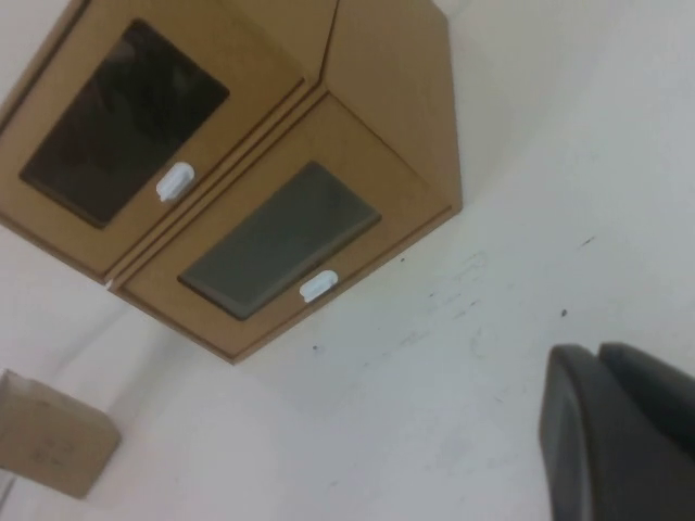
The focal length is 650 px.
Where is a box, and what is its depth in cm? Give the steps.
Pixel: (59, 442)
Edges: (28, 478), (67, 395)
Apparent size = √((67 - 28)² + (478 - 395)²) = 92 px
Actual size ≈ 10.8 cm
Depth = focal length · actual size / apparent size = 650 · 10.8 / 92 = 76.3 cm
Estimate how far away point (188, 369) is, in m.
0.767
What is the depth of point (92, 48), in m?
0.424
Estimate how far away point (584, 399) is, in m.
0.092
